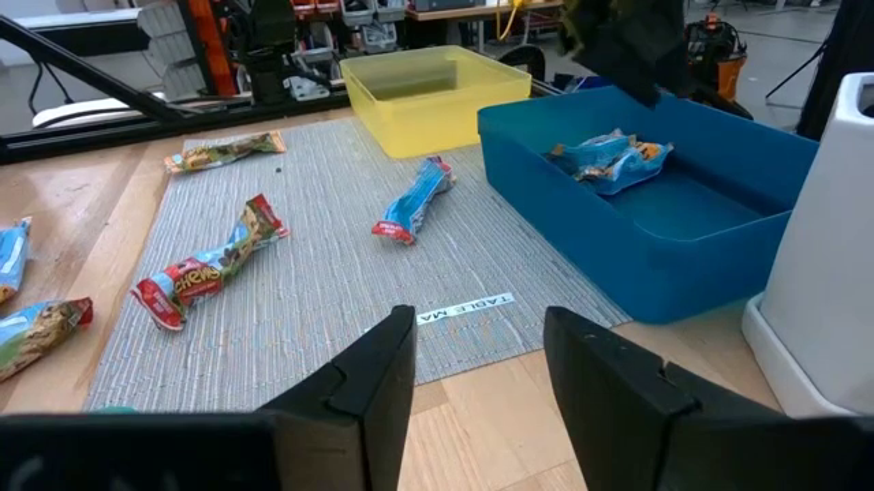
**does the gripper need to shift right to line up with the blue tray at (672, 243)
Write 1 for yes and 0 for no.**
1

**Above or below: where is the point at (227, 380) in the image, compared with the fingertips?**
below

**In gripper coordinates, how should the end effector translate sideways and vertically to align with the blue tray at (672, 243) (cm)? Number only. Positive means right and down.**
(10.9, 2.1)

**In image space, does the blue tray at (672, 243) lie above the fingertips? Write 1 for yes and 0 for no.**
1

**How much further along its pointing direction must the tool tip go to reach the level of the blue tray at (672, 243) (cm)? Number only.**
11.8

